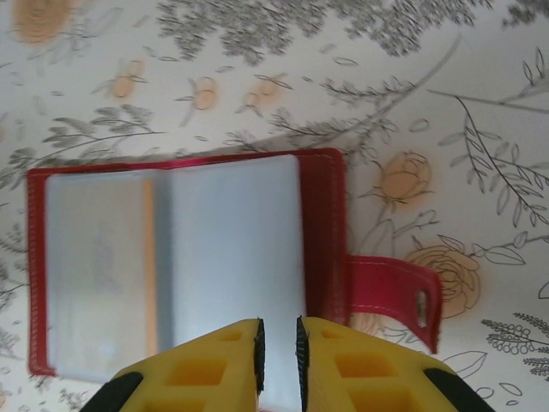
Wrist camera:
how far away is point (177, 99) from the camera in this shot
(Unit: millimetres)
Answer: It's about 156 mm away.
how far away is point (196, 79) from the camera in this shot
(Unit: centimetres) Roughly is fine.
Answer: Close to 15 cm.
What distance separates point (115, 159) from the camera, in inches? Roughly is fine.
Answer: Estimated at 6 in.
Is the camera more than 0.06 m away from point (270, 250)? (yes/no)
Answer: yes
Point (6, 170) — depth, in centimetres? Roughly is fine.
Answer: It's about 19 cm away.
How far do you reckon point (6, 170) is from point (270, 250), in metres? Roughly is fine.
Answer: Roughly 0.17 m.
